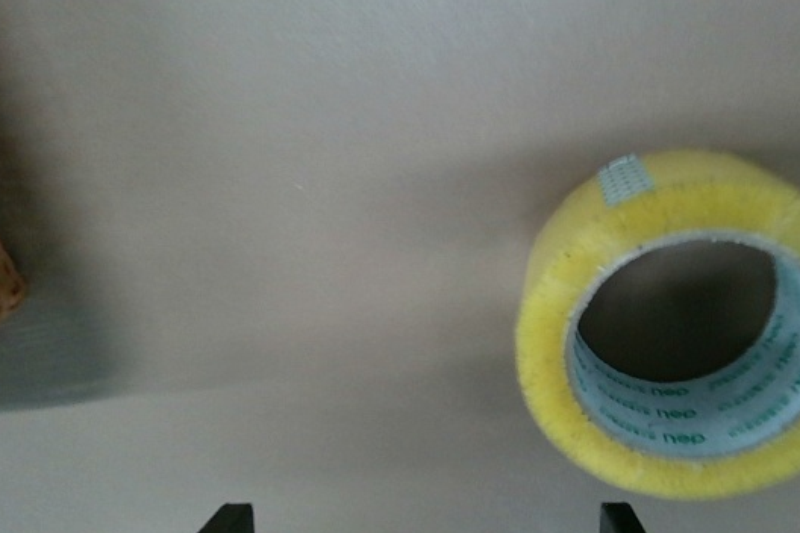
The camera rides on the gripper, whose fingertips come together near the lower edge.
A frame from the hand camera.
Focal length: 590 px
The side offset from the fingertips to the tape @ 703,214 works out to 2.9 in to the right.
